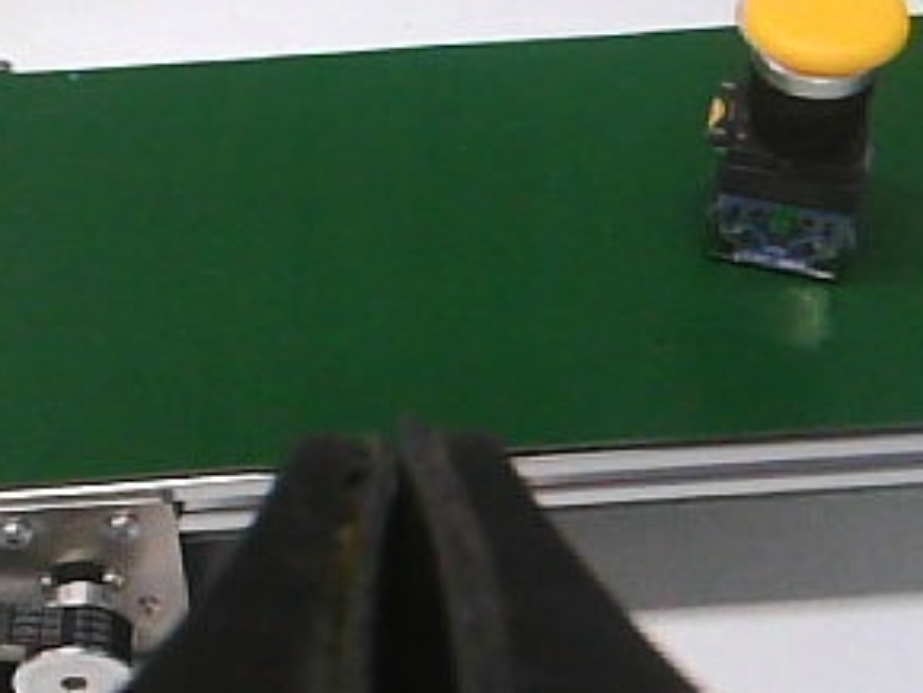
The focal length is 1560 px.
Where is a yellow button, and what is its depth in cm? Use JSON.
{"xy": [819, 17], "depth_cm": 36.6}
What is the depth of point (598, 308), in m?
0.39
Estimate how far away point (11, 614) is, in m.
0.36
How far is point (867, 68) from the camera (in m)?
0.36
